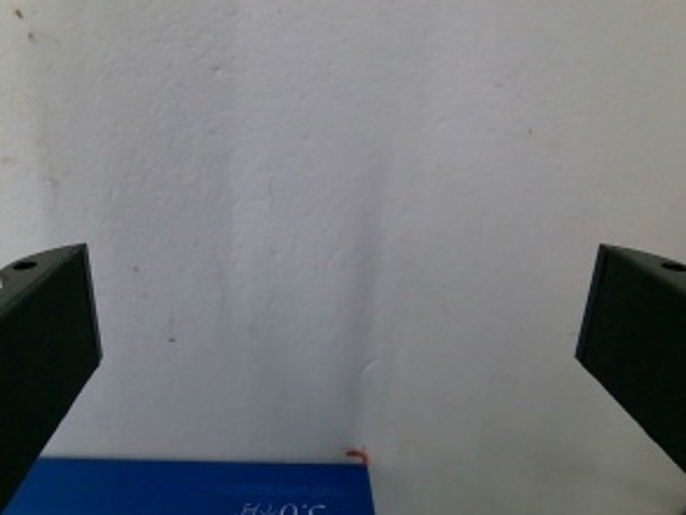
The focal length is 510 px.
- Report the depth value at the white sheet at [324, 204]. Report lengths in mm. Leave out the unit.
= 188
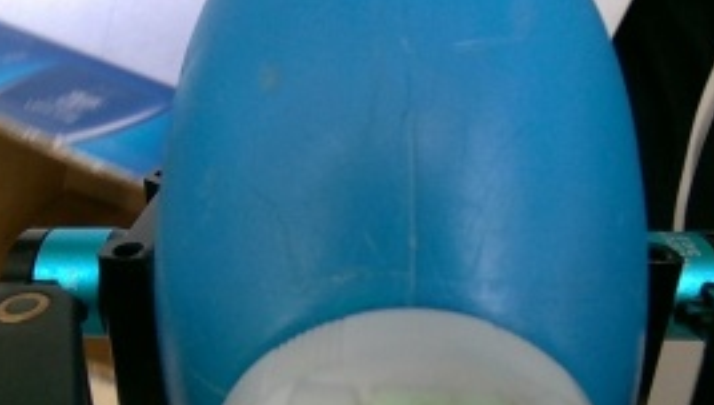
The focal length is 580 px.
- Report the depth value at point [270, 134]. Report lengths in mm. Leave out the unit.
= 71
